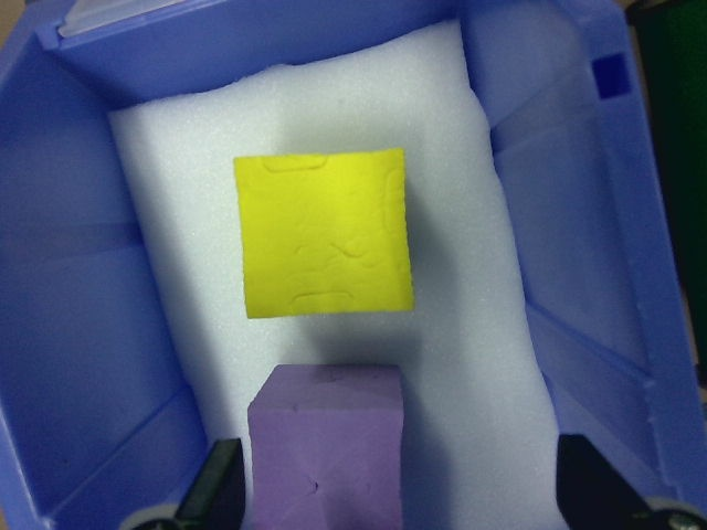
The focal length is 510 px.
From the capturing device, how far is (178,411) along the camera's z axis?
9.37 inches

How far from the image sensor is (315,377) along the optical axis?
23.0 centimetres

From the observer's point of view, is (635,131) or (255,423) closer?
(635,131)

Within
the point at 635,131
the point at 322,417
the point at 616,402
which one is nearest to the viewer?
the point at 635,131

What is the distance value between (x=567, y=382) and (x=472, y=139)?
4.51 inches

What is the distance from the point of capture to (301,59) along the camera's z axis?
0.235 meters

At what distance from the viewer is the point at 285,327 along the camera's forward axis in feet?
0.822

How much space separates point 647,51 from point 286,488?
0.223 metres

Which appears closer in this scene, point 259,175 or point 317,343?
point 259,175

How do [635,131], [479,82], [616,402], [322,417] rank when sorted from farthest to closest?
[479,82], [322,417], [616,402], [635,131]

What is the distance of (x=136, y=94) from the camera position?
237 millimetres

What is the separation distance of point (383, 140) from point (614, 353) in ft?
0.444

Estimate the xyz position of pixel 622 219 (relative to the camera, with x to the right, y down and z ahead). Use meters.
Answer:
(0.070, -0.012, 0.136)

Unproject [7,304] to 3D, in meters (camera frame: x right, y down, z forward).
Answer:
(-0.111, 0.012, 0.161)

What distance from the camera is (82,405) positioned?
0.596 ft

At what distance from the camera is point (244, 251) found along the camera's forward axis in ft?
0.602

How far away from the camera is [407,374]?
0.821ft

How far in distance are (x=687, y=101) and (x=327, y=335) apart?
0.181m

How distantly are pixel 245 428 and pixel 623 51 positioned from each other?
22.3cm

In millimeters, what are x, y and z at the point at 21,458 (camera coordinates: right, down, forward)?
(-99, 57, 150)

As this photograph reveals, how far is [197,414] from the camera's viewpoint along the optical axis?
25.3 centimetres

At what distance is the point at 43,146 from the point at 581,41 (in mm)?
188

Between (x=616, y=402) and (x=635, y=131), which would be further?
(x=616, y=402)
